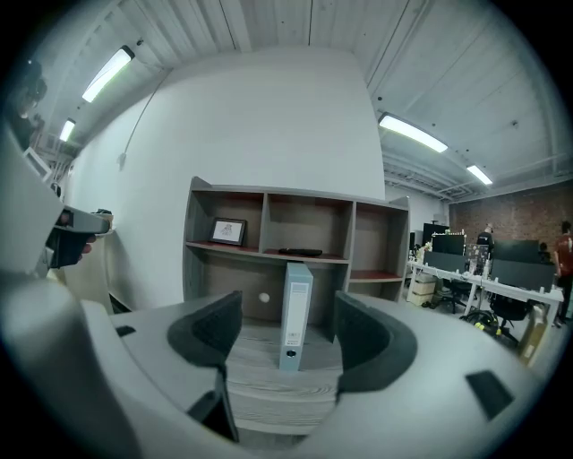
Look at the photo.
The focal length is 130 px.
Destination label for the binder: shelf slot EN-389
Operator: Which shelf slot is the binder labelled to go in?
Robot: The binder should go in shelf slot EN-389.
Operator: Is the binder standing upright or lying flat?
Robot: Standing upright
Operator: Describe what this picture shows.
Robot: A gripper reaches toward a light blue binder in front of a grey shelving unit, with office desks and a brick wall in the background.
Operator: Can you tell how far the binder @ (296,314) is from the camera?
Robot: Approx. 29.8 centimetres.
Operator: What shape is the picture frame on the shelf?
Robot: Rectangular
